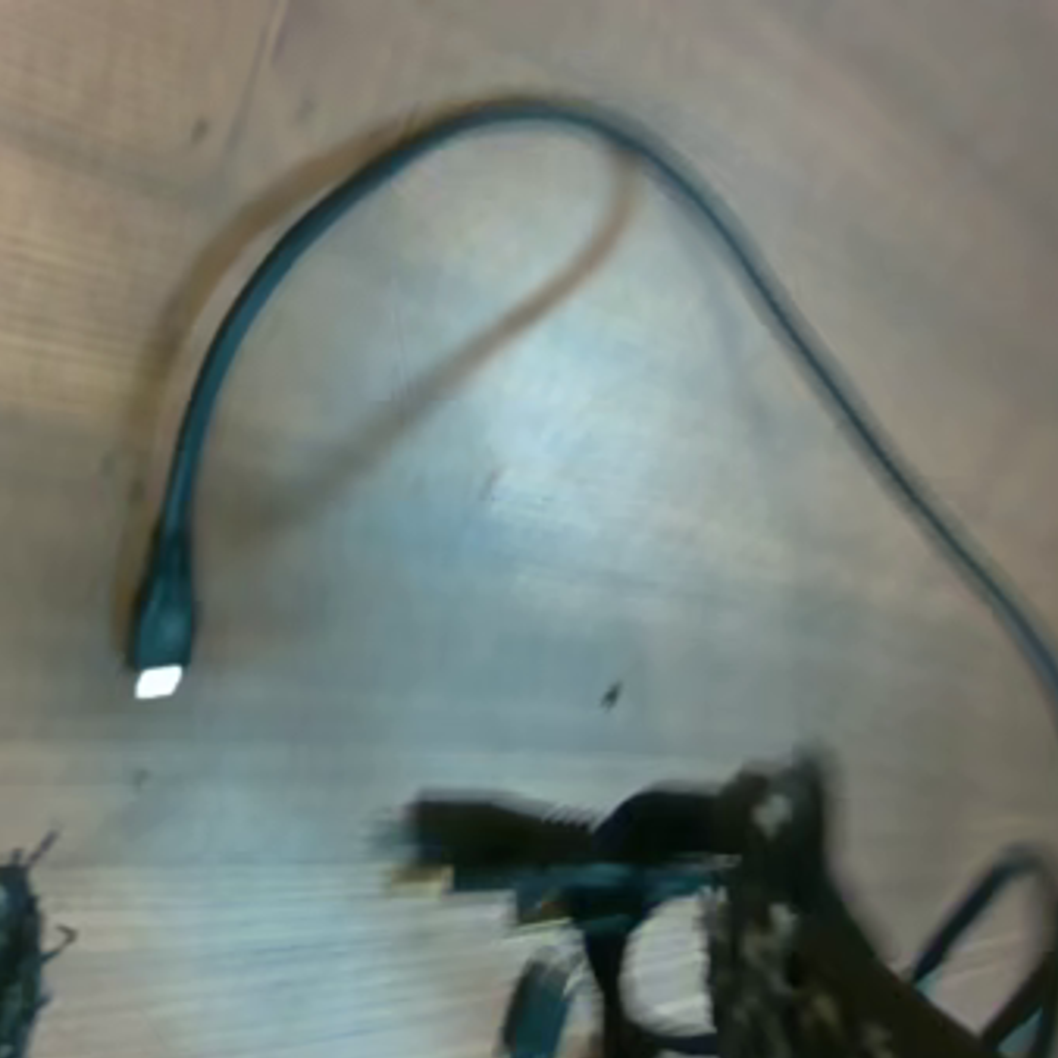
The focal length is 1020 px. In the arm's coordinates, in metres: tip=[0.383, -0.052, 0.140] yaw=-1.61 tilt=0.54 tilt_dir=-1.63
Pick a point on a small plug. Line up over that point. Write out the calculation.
Small plug: pixel (164, 599)
Where the gripper would land: (13, 440)
Gap right in the picture ≈ 0.029 m
Gap up in the picture ≈ -0.046 m
Picture right, in the arm's axes = (cos(yaw), sin(yaw)) = (cos(-1.61), sin(-1.61)) = (-0.039, -0.999)
Picture up, in the arm's axes = (-sin(yaw), cos(yaw)) = (0.999, -0.039)
Move = gap right × picture right + gap up × picture up = 0.029 × (-0.039, -0.999) + (-0.046) × (0.999, -0.039) = (-0.047, -0.027) m
Goal = tip + move = (0.383, -0.052) + (-0.047, -0.027) = (0.336, -0.079) m
Distance to move = √((-0.047)² + (-0.027)²) = 0.054 m
Lined up already (within 0.02 m)? 0.054 ≥ 0.02, so no
